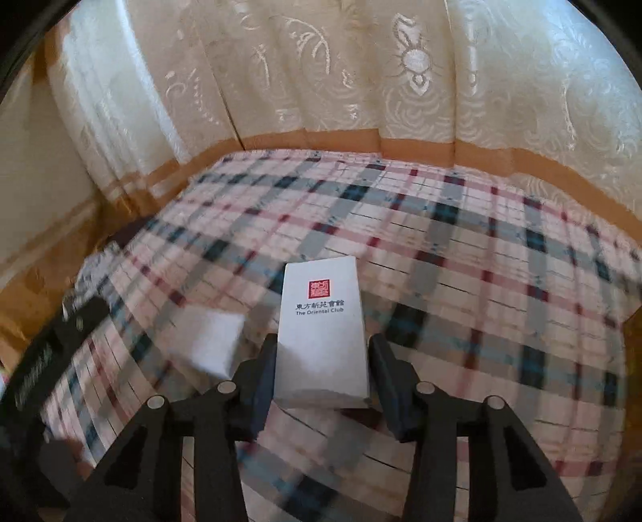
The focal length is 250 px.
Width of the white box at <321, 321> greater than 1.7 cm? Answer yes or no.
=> Yes.
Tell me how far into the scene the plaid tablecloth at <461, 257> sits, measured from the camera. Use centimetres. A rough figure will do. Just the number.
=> 15
